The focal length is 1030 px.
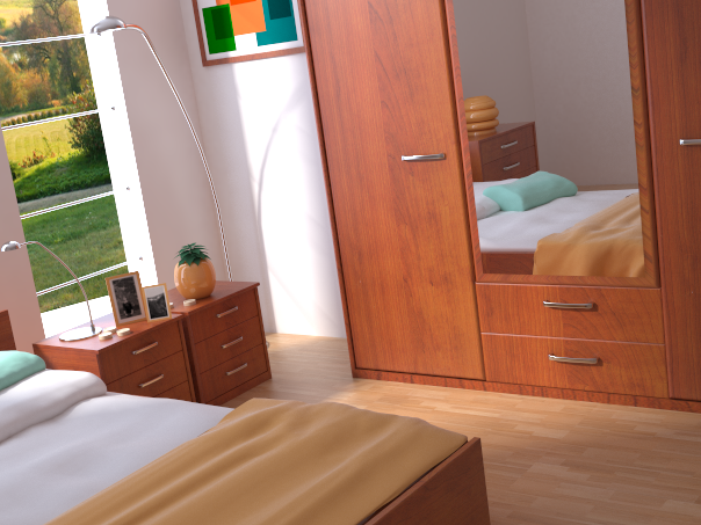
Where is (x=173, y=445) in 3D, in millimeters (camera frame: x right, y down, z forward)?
(-505, 524, 2910)

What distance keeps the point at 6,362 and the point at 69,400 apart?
12.0 inches

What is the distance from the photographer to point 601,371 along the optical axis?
11.9 feet

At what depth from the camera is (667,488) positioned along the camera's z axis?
297cm

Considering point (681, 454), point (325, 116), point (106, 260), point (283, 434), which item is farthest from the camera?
point (106, 260)

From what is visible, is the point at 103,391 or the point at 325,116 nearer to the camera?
the point at 103,391

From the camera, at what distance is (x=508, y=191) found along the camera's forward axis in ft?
11.9

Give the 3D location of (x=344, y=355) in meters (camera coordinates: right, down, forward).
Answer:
(-0.03, 0.41, 4.59)

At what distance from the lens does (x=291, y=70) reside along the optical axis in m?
4.62

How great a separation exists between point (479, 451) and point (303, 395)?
4.90 feet

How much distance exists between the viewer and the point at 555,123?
348cm

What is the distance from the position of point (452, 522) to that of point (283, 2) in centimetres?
269

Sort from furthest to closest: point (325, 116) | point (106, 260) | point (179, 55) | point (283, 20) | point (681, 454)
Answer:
point (106, 260), point (179, 55), point (283, 20), point (325, 116), point (681, 454)

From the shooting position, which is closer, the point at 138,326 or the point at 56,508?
the point at 56,508

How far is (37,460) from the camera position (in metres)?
2.92

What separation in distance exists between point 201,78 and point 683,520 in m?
3.12

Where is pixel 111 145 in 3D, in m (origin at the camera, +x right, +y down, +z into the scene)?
(-1.11, -0.55, 4.74)

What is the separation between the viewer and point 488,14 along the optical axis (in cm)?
351

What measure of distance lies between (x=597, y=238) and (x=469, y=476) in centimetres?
115

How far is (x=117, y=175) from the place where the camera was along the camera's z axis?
477 cm

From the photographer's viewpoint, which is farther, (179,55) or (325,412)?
(179,55)

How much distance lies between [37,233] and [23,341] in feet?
7.41

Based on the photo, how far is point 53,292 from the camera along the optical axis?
21.0 ft
